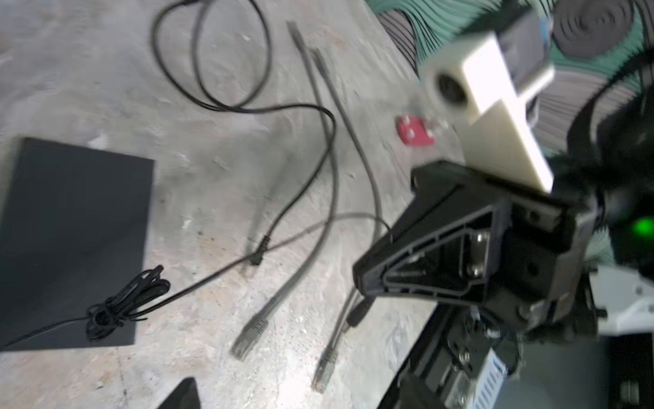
far object the spot at pixel (213, 366) vs the spot at pixel (402, 231): The spot at pixel (213, 366)
farther object (the spot at pixel (556, 63) | the spot at pixel (335, 381)): The spot at pixel (556, 63)
depth of the spot at pixel (472, 276): 186 millimetres
farther of the spot at pixel (159, 36) and the spot at pixel (99, 65): The spot at pixel (159, 36)
d(the spot at pixel (213, 366), the spot at pixel (335, 381)): 138 millimetres
distance between the spot at pixel (472, 276) and the spot at pixel (159, 36): 414 millimetres
